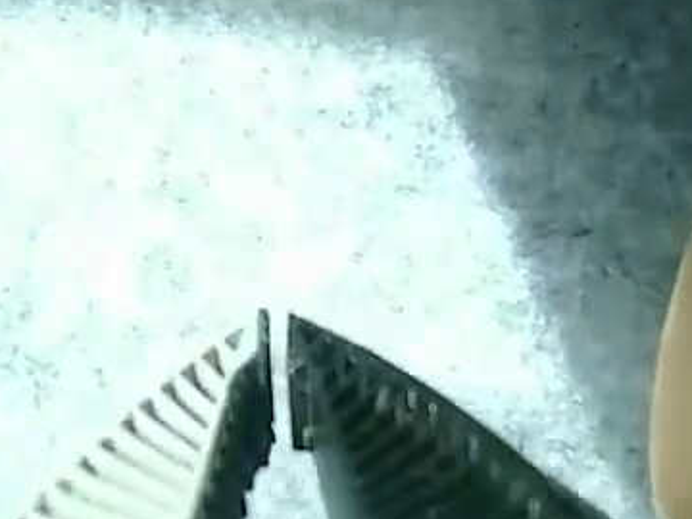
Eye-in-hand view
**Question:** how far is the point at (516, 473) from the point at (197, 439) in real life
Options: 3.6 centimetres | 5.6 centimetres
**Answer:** 3.6 centimetres

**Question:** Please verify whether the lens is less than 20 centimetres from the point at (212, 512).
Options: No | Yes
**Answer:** Yes

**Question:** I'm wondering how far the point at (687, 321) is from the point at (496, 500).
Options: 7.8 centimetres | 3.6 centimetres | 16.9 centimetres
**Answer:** 7.8 centimetres

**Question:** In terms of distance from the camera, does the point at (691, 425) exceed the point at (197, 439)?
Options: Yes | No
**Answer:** Yes

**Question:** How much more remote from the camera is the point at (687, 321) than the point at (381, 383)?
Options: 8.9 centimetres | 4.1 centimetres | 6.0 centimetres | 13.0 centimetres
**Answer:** 4.1 centimetres

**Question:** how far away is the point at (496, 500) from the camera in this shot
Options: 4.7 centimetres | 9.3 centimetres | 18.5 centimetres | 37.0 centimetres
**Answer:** 9.3 centimetres

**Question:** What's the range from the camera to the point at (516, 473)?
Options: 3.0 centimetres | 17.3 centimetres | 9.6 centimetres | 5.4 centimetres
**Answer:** 9.6 centimetres

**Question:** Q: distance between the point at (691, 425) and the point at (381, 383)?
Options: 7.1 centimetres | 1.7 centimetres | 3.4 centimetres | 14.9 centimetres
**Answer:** 7.1 centimetres

